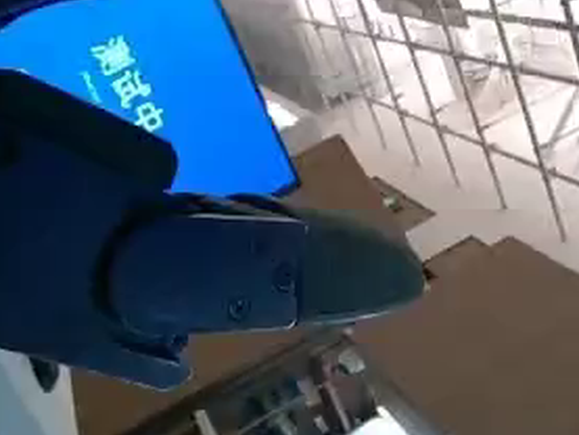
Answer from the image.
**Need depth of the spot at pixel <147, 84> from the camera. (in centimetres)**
Maybe 111.1 centimetres.

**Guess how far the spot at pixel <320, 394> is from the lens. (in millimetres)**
The spot at pixel <320, 394> sits about 2851 millimetres away.

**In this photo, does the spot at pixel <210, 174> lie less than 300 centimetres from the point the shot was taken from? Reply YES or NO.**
YES

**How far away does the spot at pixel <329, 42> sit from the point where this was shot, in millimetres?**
I'd say 5241 millimetres.

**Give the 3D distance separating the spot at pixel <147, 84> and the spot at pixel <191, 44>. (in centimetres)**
8.3 centimetres or so.

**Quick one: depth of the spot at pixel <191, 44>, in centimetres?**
Estimated at 112.6 centimetres.

